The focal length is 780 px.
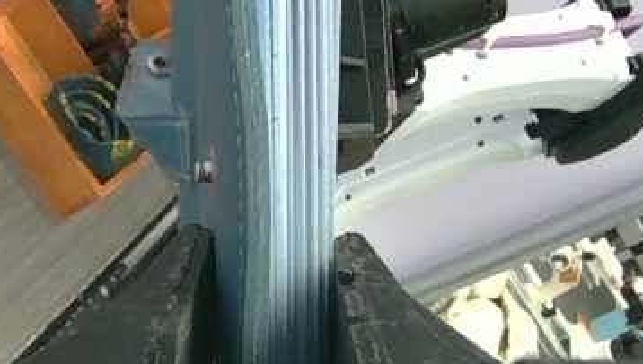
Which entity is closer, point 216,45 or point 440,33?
point 216,45

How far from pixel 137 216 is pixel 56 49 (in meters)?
0.162

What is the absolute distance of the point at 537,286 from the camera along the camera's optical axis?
1495 millimetres

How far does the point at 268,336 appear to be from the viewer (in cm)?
11.9

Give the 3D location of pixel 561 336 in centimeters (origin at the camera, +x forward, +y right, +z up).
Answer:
(151.6, 45.4, -29.2)

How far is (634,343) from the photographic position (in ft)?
4.888

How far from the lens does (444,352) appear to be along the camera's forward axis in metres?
0.086

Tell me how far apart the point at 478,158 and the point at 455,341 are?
19.88 inches

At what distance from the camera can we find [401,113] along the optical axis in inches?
16.21

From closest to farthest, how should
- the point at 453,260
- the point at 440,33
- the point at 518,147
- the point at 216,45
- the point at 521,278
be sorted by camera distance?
the point at 216,45 < the point at 440,33 < the point at 518,147 < the point at 453,260 < the point at 521,278

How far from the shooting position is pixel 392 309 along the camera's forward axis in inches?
3.97

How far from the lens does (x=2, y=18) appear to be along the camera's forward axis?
2.085ft

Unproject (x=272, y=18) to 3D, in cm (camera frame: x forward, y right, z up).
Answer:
(11.4, -0.7, 2.4)

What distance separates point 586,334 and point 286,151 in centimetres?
157.4

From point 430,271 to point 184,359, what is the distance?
0.912 m

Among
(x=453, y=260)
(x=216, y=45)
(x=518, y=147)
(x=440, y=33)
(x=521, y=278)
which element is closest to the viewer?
(x=216, y=45)

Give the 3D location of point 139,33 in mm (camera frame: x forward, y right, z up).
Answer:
(779, -187, 153)

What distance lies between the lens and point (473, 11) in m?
0.343

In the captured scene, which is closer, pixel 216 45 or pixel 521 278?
pixel 216 45

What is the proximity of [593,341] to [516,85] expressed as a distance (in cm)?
122.9

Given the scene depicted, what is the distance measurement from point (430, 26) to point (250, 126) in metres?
0.242

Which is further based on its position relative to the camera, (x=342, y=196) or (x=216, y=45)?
(x=342, y=196)

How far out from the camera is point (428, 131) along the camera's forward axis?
57.7cm
